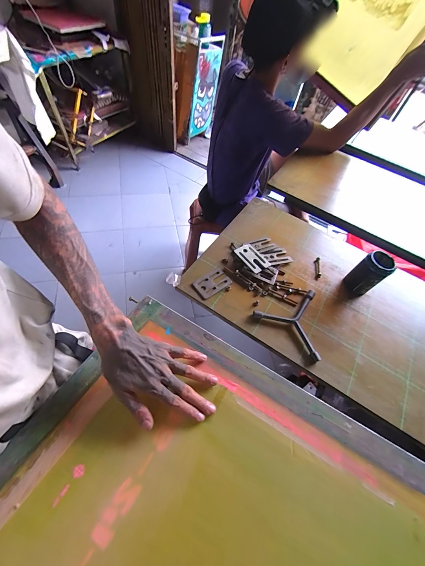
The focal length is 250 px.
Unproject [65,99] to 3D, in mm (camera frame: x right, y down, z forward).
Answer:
(-1012, -1264, 1695)

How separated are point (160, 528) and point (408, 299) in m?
0.662

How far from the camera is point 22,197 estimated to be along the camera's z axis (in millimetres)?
287

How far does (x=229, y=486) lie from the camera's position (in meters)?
0.332

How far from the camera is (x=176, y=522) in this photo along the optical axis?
1.022 ft

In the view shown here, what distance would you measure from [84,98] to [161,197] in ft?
2.705

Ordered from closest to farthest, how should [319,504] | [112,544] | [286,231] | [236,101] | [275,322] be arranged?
[112,544], [319,504], [275,322], [286,231], [236,101]

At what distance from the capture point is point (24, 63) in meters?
1.260

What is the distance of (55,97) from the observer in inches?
65.27

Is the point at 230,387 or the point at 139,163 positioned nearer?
the point at 230,387

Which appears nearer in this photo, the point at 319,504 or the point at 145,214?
the point at 319,504

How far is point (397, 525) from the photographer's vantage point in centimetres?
31.6

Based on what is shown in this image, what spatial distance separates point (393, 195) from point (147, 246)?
1.406 meters

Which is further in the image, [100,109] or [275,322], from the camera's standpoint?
[100,109]

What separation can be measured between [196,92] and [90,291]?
237.1 centimetres

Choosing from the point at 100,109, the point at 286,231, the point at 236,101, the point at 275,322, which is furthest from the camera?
the point at 100,109

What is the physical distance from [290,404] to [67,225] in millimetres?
445

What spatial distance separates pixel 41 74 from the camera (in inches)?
57.69

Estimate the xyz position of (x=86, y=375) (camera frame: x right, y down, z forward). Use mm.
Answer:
(-206, 151, 402)

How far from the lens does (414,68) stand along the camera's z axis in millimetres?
768

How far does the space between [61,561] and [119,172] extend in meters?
2.189

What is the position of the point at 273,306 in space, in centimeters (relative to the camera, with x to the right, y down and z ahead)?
(13.5, 5.2, 54.2)

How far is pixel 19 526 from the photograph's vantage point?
0.971 feet
